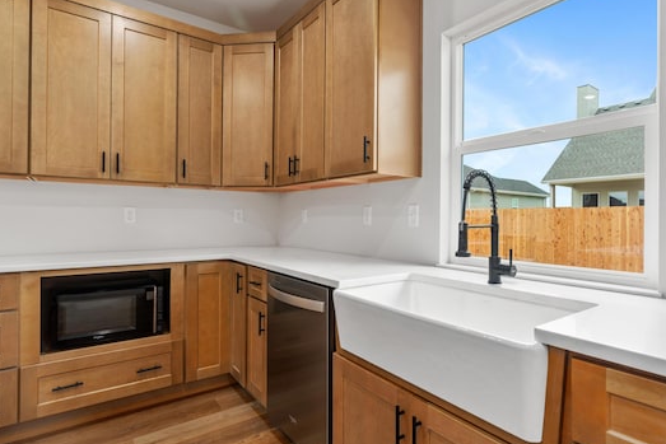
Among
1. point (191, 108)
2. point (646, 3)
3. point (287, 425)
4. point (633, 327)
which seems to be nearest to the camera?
point (633, 327)

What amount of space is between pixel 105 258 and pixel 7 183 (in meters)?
0.84

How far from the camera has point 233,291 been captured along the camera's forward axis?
2.62 meters

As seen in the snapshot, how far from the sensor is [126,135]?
258cm

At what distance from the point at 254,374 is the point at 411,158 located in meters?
1.56

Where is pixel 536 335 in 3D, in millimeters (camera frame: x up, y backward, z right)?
(-266, -881, 480)

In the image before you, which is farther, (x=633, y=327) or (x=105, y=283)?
(x=105, y=283)

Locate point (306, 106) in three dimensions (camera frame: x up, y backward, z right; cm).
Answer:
(72, -241, -16)

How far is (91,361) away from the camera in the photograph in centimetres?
227

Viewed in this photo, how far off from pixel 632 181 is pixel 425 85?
1.08 meters

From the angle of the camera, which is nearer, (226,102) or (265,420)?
(265,420)

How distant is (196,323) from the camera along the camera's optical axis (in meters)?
2.55

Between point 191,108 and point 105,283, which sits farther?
point 191,108

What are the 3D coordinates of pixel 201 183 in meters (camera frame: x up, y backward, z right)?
(0.27, -2.84, -0.92)

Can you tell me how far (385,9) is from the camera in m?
1.87

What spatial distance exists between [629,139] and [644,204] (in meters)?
0.25

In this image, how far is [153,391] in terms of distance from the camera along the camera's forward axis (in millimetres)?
2488

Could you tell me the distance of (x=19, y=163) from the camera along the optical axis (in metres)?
2.30

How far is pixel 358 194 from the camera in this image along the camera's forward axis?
99.5 inches

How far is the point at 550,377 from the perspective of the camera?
2.84 feet

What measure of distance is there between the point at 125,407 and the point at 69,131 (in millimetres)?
1679

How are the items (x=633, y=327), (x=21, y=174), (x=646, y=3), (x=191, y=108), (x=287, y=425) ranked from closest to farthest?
(x=633, y=327), (x=646, y=3), (x=287, y=425), (x=21, y=174), (x=191, y=108)

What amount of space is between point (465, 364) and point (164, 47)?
2.69m
